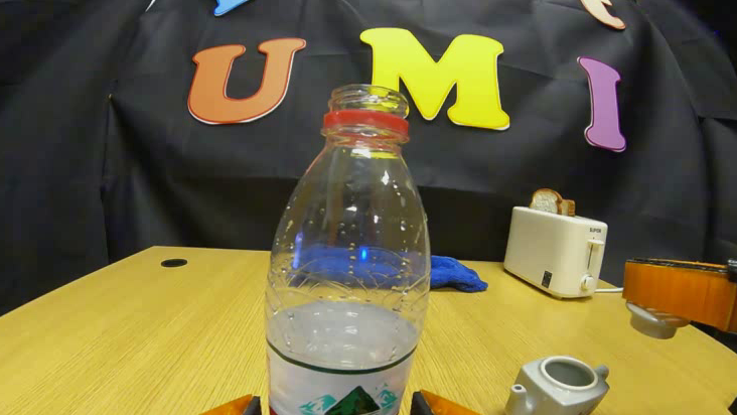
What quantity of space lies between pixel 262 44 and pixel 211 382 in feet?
2.352

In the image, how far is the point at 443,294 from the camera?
0.425 m

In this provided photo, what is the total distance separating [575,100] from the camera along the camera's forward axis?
1.990ft

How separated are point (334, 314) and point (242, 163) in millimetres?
575

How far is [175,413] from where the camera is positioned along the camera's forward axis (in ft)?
0.460

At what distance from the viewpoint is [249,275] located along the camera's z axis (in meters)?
0.452

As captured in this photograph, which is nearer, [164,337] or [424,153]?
[164,337]

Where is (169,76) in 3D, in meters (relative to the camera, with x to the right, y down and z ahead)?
(-0.442, -0.381, 0.594)

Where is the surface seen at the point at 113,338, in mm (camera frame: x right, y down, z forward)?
(-246, 129, 211)

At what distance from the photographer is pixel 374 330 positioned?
0.289 feet

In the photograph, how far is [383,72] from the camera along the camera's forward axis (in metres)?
0.598

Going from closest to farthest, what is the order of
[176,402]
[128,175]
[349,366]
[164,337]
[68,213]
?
[349,366]
[176,402]
[164,337]
[68,213]
[128,175]

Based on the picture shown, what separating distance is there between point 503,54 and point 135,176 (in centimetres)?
87.3

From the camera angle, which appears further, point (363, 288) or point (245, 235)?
point (245, 235)

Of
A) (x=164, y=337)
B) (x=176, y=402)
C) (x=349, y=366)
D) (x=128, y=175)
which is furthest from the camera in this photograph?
(x=128, y=175)

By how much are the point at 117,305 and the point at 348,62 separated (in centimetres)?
62.2

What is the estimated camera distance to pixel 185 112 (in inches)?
23.36

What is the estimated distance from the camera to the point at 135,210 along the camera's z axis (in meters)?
0.595

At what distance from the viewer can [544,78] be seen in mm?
610

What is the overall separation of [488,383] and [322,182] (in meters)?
0.229

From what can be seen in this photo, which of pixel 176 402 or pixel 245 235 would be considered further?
pixel 245 235

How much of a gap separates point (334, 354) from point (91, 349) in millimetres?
276

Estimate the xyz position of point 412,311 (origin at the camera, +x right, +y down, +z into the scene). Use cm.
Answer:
(1.4, 3.6, 9.5)
